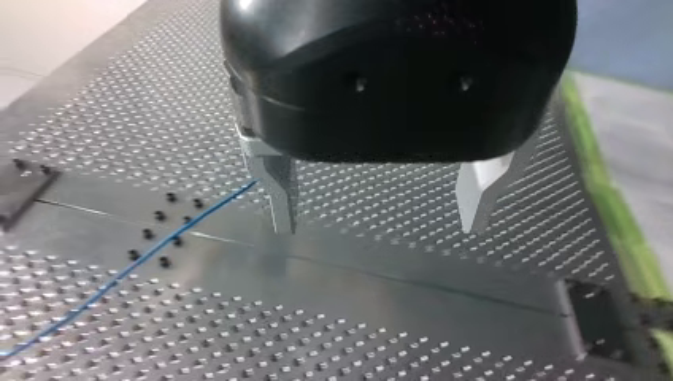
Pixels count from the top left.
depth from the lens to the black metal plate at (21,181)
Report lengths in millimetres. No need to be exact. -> 519 mm.
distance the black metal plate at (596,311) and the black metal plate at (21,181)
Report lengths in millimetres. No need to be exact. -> 628 mm.
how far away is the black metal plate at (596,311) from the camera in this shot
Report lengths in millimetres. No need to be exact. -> 512 mm.
